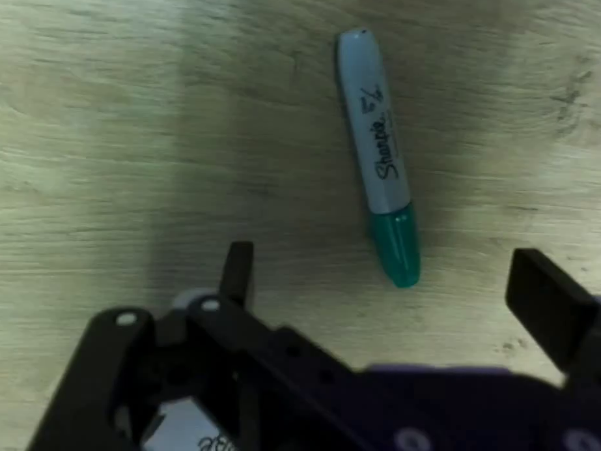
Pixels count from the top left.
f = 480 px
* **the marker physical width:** 2.1 centimeters.
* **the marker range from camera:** 21.3 centimeters.
